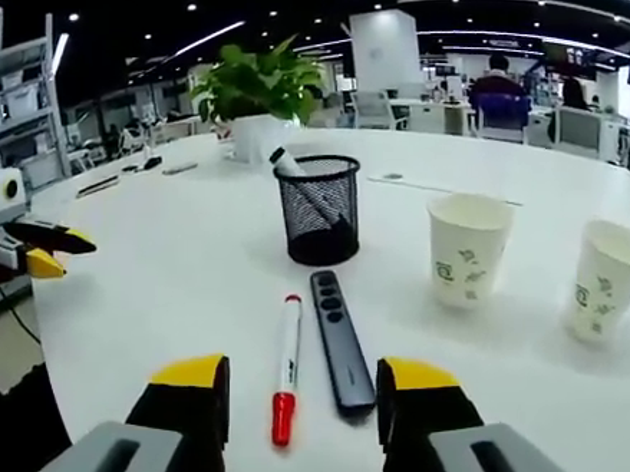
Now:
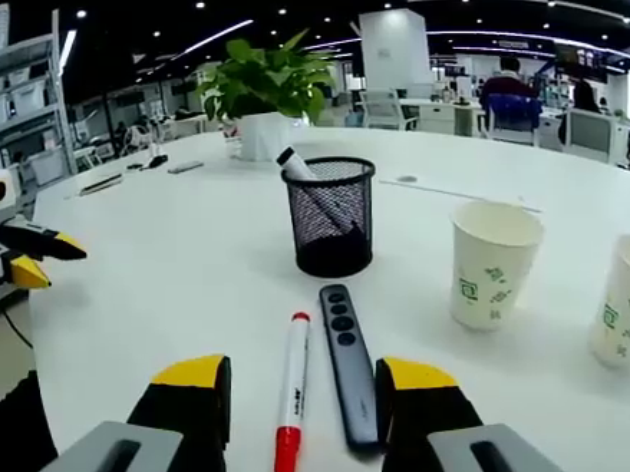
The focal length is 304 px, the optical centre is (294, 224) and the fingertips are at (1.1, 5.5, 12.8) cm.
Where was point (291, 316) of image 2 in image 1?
[284, 298]
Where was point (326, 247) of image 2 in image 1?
[316, 239]
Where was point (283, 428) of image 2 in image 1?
[278, 394]
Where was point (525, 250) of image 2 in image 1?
[496, 233]
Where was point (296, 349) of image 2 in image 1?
[289, 327]
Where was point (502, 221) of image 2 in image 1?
[476, 209]
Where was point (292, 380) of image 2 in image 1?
[285, 354]
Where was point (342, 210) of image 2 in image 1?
[329, 203]
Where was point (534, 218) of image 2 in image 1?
[510, 208]
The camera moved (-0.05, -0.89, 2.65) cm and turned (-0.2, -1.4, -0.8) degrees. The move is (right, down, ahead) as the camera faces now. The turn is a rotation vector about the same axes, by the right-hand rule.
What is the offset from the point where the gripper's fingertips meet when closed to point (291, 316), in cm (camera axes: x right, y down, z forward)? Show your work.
Match in image 1: (284, 298)
Lens distortion: too large to triangulate
Depth by eye ≈ 24.5 cm
Right of the camera ≈ -0.3 cm
Down from the camera ≈ 7.7 cm
Offset = (right, down, depth) - fingertips = (-0.3, 7.7, 24.5) - (1.1, 5.5, 12.8) = (-1.4, 2.2, 11.7) cm
Would closing now pinch that exact spot? no
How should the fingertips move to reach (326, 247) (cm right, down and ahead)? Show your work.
Match in image 1: (316, 239)
Lens distortion: small
Corrected for the turn = (316, 239) rotated by (0.2, 1.4, 0.8) degrees = (323, 238)
Parallax in y = 238 - 247 = -9 px, too small to triangulate
Depth by eye ≈ 27.8 cm
Right of the camera = (x - centre x) × depth / focal length = (326 - 294) × 27.8 / 304 = 2.9 cm
Down from the camera = (y - centre y) × depth / focal length = (247 - 224) × 27.8 / 304 = 2.1 cm
Offset = (right, down, depth) - fingertips = (2.9, 2.1, 27.8) - (1.1, 5.5, 12.8) = (1.8, -3.4, 15.0) cm
Would closing now pinch that exact spot? no
